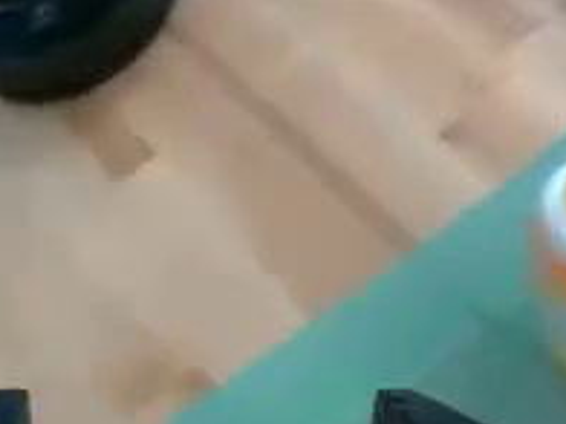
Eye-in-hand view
Q1. Has the spot at pixel [67, 402] got more than 60 cm of space between it and the camera? (yes/no)
A1. no

Q2. The spot at pixel [73, 399] is how far from the camera?
A2. About 37.8 cm.

Q3. For this image, determine the depth of the spot at pixel [466, 206].
A3. I'd estimate 37.5 cm.

Q4. Please verify whether the lens is less than 60 cm from the spot at pixel [163, 105]. (yes/no)
A4. yes

